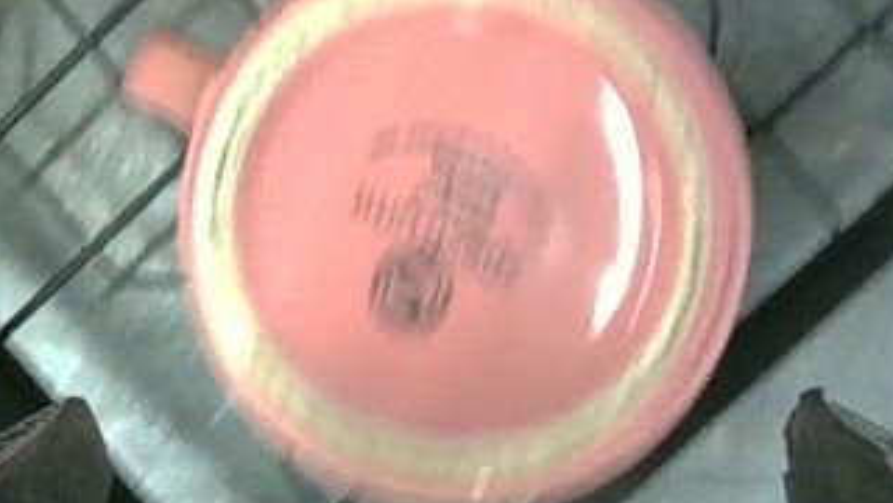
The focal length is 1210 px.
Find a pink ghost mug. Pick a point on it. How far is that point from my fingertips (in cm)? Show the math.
Where the fingertips would meet: pixel (441, 428), depth ≈ 15.0 cm
Pink ghost mug: pixel (473, 210), depth ≈ 17.6 cm
Forward = object depth − fingertip depth = 17.6 − 15.0 = 2.6 cm
Right of the fingertips ≈ 0.4 cm
Down from the fingertips ≈ -2.9 cm
Distance = √(forward² + right² + down²) = √(2.6² + 0.4² + (-2.9)²) = 3.9 cm
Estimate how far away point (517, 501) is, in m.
0.18
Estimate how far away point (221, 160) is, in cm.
18.0
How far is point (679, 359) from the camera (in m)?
0.17
